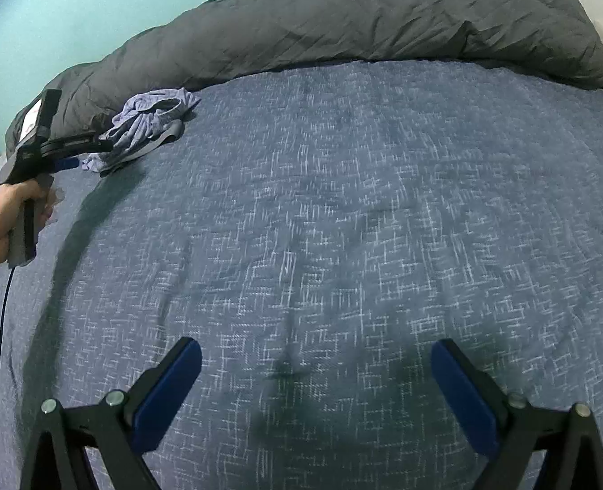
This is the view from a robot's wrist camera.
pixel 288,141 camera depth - 30 centimetres
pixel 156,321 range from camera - 20 centimetres
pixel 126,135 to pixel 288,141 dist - 29 centimetres
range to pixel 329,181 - 25 centimetres
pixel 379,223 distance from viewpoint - 21 centimetres
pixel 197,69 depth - 42 centimetres
